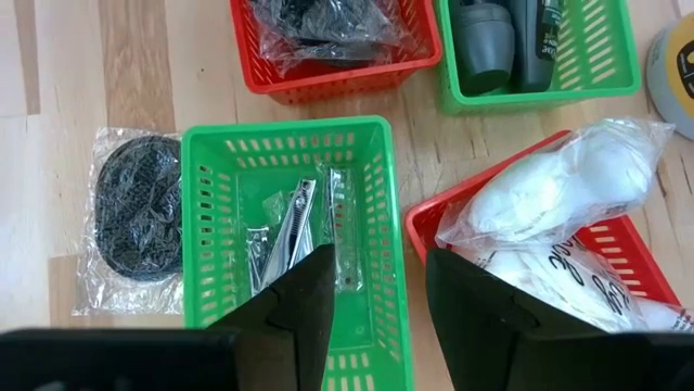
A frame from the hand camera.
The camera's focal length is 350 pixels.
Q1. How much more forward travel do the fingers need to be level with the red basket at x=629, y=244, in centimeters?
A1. 7.6

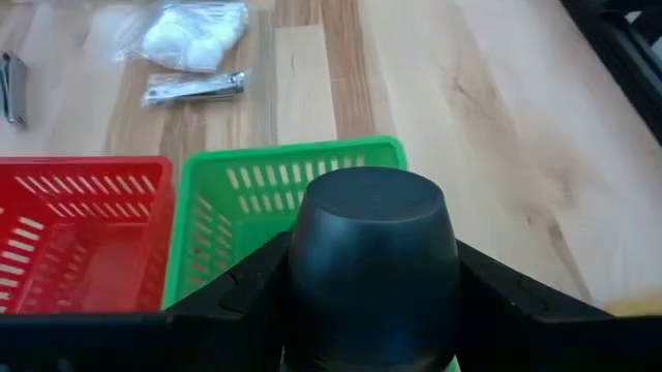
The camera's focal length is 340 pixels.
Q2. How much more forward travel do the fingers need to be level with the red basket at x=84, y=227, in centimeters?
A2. 9.6

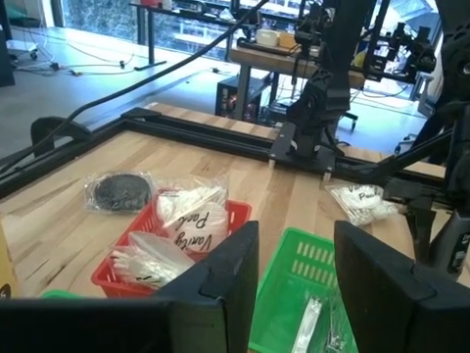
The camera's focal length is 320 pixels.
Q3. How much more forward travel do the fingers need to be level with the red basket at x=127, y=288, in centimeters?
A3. 11.0

